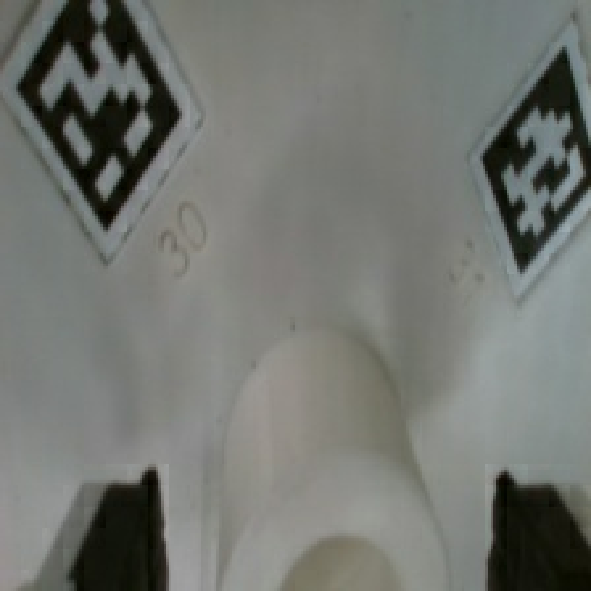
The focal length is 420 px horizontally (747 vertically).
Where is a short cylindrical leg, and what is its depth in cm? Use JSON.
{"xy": [328, 436], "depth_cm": 7.2}
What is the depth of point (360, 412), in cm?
7.7
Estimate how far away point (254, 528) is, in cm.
7.0
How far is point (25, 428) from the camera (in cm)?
8.9
